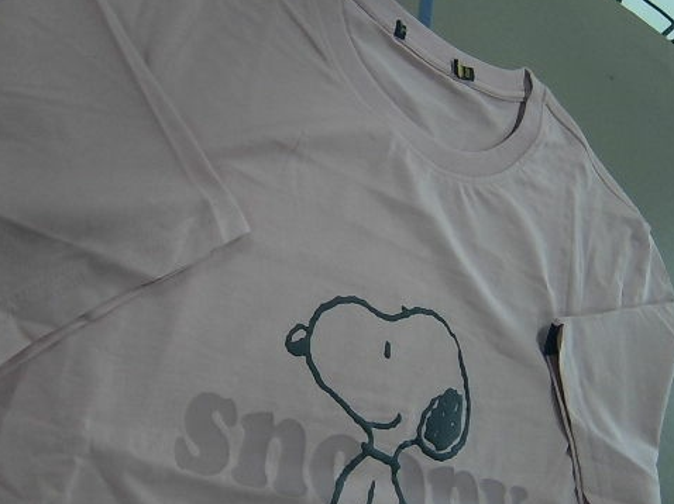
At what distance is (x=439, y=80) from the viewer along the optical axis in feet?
1.364

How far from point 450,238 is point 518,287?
0.060 m

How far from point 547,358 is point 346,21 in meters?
0.238

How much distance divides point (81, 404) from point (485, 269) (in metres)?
0.247

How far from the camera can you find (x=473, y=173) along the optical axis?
415 mm

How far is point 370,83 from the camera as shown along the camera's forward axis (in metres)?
0.382

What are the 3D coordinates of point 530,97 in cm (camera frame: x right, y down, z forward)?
(13.2, -10.5, 46.2)

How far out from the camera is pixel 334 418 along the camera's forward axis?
32.0cm

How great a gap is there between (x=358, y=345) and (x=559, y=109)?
0.833ft

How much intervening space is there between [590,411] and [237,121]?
284mm

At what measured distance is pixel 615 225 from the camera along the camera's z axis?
1.604 feet

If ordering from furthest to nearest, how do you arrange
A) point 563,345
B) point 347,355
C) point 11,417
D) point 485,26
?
point 485,26, point 563,345, point 347,355, point 11,417

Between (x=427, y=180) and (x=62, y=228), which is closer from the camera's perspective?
(x=62, y=228)

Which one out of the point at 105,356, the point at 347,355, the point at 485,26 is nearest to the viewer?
the point at 105,356

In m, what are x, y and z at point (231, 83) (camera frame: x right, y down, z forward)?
(-0.053, -0.084, 0.329)

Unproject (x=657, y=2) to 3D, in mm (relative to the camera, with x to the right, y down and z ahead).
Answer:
(347, -271, 741)

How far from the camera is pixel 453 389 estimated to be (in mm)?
367

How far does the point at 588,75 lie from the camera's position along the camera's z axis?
51.4cm

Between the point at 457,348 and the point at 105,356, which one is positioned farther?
the point at 457,348

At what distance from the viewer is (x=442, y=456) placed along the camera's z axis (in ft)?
1.155

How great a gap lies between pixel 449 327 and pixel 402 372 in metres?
0.044

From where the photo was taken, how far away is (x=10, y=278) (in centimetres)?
24.9
